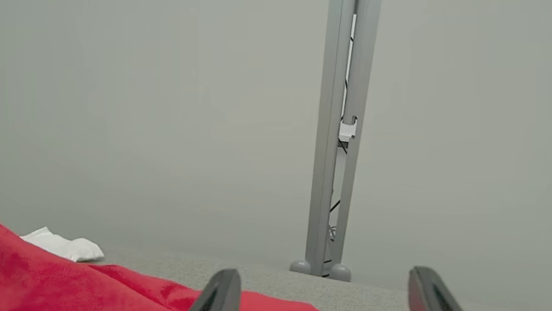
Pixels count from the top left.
Does pixel <70, 112> or pixel <88, 274> sit farther from the camera?
Answer: Pixel <70, 112>
Does pixel <70, 1> or pixel <535, 211> sit farther from the camera?
Answer: Pixel <70, 1>
What depth would a depth sensor at the camera report for pixel <396, 133>?
Answer: About 676 millimetres
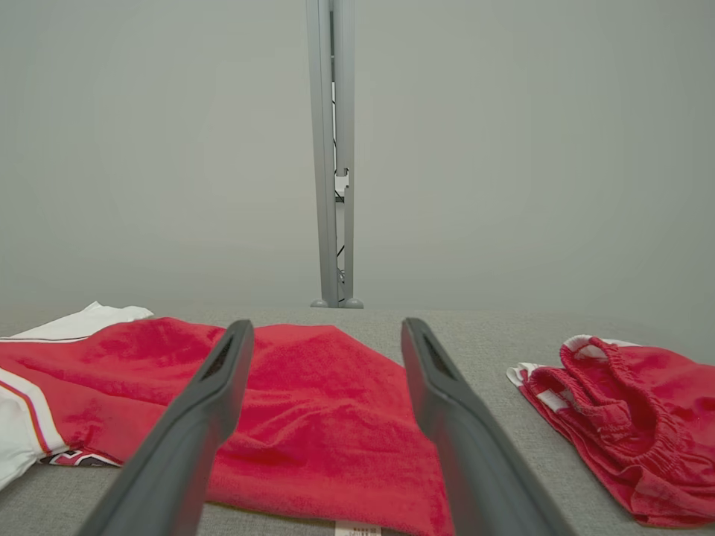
Does pixel <292, 432> or pixel <212, 165> sit farther from the camera?
Answer: Pixel <212, 165>
Does pixel <545, 388> or pixel <664, 491> sit farther from the camera?
Answer: Pixel <545, 388>
What depth would a depth sensor at the camera report for pixel <294, 365>?
Answer: About 305 millimetres
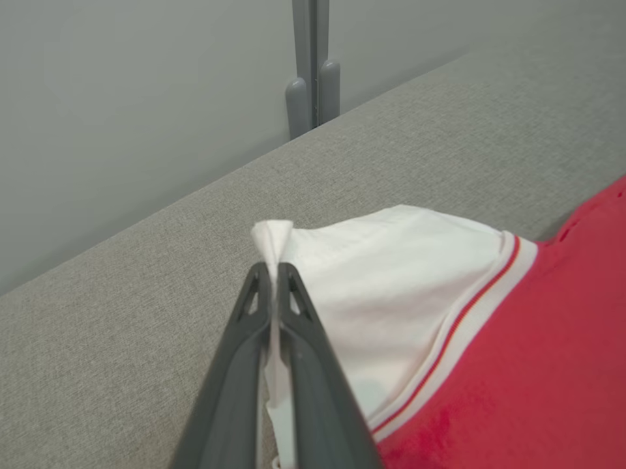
Does pixel <584, 180> or pixel <119, 357> sit farther from the camera?
Answer: Pixel <584, 180>
Does pixel <45, 325> or pixel <610, 167> sit farther from the camera?
Answer: Pixel <610, 167>
What depth would a depth sensor at the camera report for pixel <143, 283>?
Answer: About 208 millimetres
